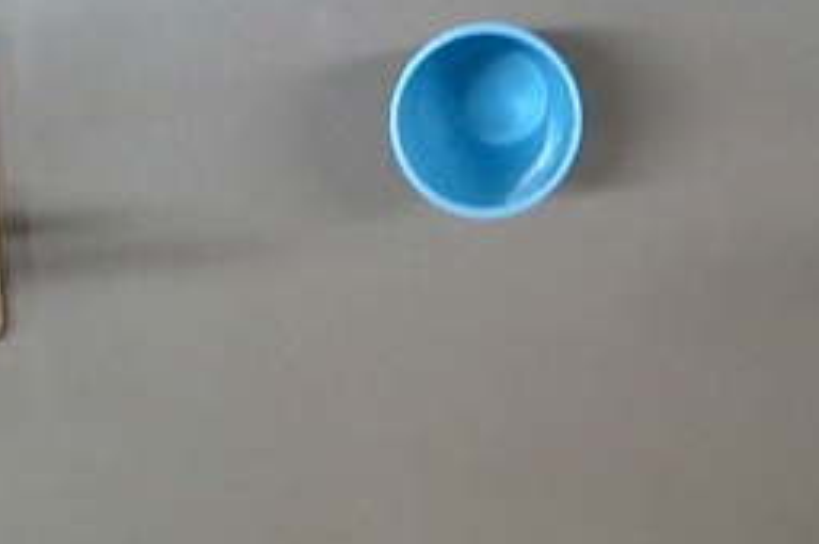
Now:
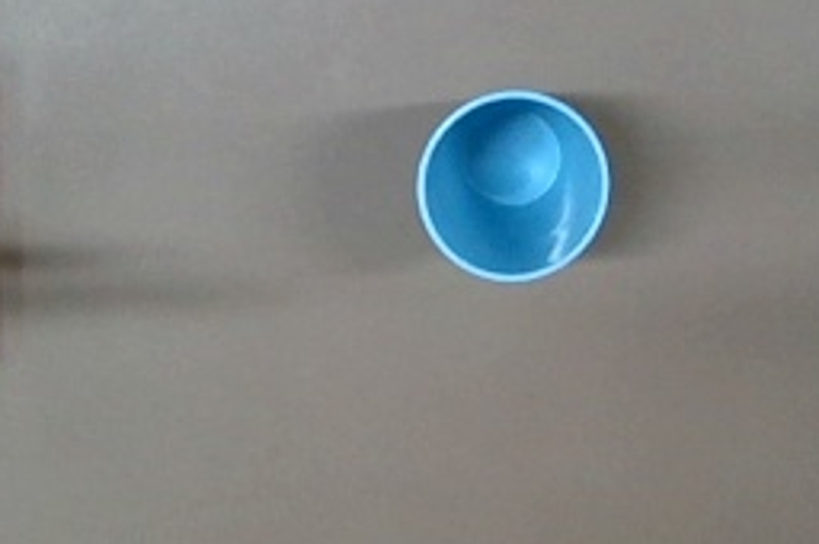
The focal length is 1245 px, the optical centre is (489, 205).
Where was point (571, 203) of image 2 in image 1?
[553, 137]
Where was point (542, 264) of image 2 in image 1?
[519, 198]
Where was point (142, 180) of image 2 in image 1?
[137, 142]
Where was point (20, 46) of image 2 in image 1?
[10, 17]
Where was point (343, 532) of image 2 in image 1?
[359, 479]
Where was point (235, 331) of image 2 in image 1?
[238, 285]
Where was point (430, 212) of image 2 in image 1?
[406, 153]
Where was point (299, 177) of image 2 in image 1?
[289, 129]
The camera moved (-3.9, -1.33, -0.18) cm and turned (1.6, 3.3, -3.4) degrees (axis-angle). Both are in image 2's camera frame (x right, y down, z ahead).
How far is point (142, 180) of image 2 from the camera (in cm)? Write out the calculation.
Same point in image 1: (137, 142)
Lens distortion: small
Corrected for the turn = (137, 142) rotated by (-1.6, -3.3, 3.4) degrees = (62, 153)
Shift in x = 62 - 142 = -80 px
Pixels from centre = 62 - 489 = -427 px
Depth = (focal length * move right - pixels from centre * move ahead) / shift = (1245 * (-3.9) - (-427) * (-0.18)) / (-80) = (-4855.5 - 76.86) / (-80) = -4932.36 / (-80) = 61.7 cm
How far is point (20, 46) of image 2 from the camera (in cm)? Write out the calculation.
Same point in image 1: (10, 17)
Lens distortion: small
Corrected for the turn = (10, 17) rotated by (-1.6, -3.3, 3.4) degrees = (-61, 18)
Shift in x = -61 - 20 = -81 px
Pixels from centre = -61 - 489 = -550 px
Depth = (focal length * move right - pixels from centre * move ahead) / shift = (1245 * (-3.9) - (-550) * (-0.18)) / (-81) = (-4855.5 - 99) / (-81) = -4954.5 / (-81) = 61.2 cm
